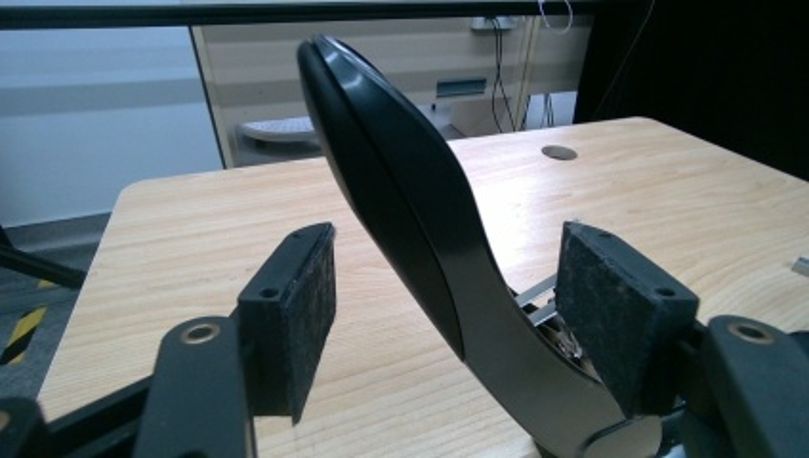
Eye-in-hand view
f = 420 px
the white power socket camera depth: 149.9 centimetres
